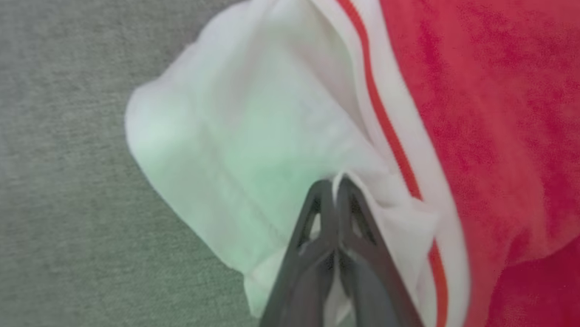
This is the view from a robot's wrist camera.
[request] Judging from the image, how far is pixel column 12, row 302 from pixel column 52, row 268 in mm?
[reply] 17 mm.
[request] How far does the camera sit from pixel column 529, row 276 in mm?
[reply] 122 mm.
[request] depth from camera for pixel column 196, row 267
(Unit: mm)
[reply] 123 mm.
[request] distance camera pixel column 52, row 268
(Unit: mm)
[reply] 122 mm.
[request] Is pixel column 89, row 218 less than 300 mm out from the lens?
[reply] Yes.
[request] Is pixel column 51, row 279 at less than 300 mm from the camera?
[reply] Yes.
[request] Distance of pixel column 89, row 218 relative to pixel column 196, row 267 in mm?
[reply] 35 mm.
